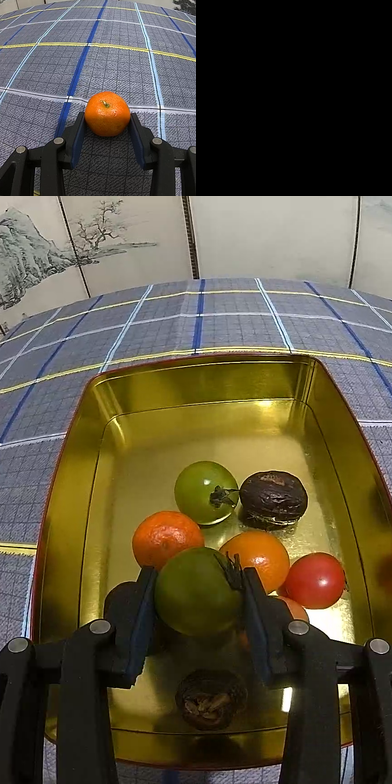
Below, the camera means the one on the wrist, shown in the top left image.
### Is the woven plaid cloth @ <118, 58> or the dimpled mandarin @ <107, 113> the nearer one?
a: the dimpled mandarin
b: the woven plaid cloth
a

